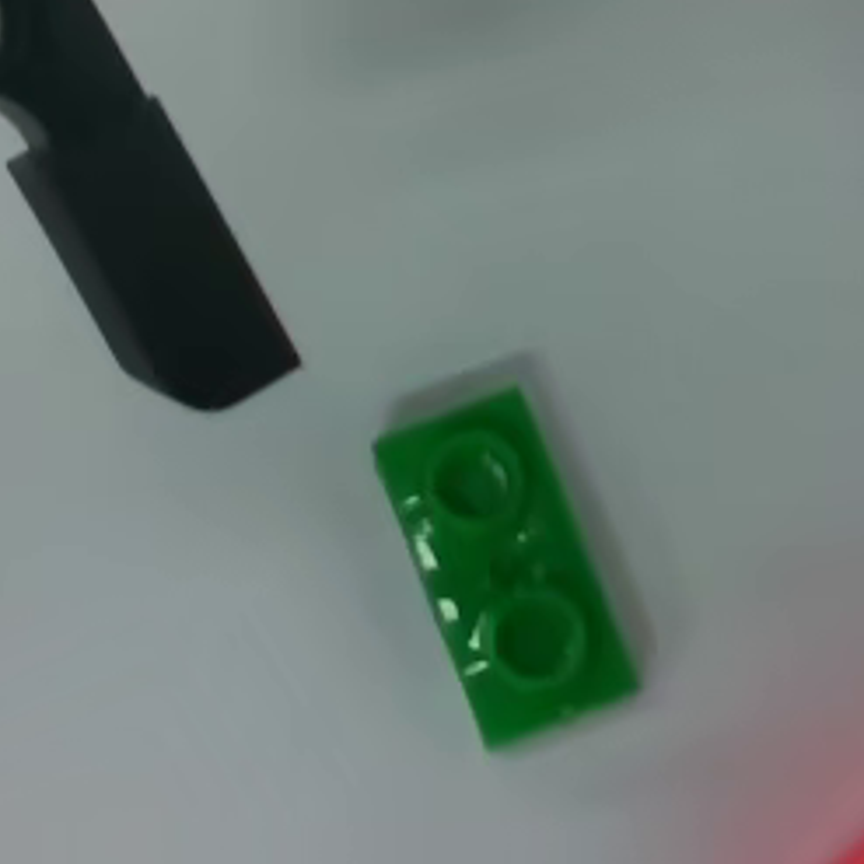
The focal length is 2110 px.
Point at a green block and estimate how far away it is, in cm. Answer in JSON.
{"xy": [536, 648], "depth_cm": 19.8}
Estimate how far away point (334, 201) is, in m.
0.218
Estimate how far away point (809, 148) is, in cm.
21.6
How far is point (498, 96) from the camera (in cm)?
22.0
